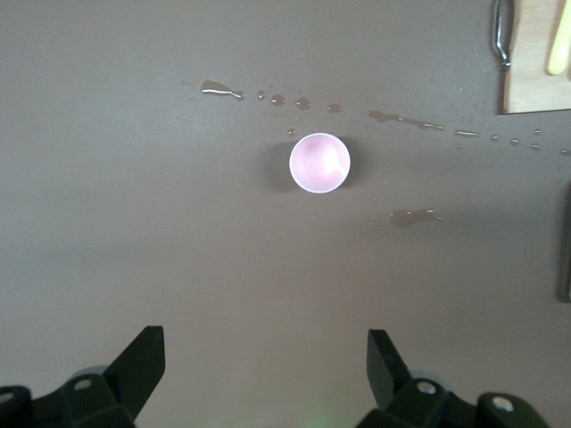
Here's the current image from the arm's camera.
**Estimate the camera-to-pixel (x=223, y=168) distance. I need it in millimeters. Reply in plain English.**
In this image, the depth of pixel (x=223, y=168) is roughly 534 mm.

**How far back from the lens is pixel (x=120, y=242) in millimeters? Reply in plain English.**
Pixel (x=120, y=242) lies at roughly 573 mm from the camera.

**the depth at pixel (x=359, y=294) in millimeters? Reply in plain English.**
Measured from the camera, pixel (x=359, y=294) is 571 mm away.

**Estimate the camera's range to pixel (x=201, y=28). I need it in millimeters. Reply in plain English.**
From the viewpoint of this photo, pixel (x=201, y=28) is 486 mm away.

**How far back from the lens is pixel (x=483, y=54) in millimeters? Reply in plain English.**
The range from the camera to pixel (x=483, y=54) is 473 mm.

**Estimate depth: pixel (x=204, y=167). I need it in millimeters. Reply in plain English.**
From the viewpoint of this photo, pixel (x=204, y=167) is 535 mm away.

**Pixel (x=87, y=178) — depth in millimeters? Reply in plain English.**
The distance from the camera to pixel (x=87, y=178) is 549 mm.

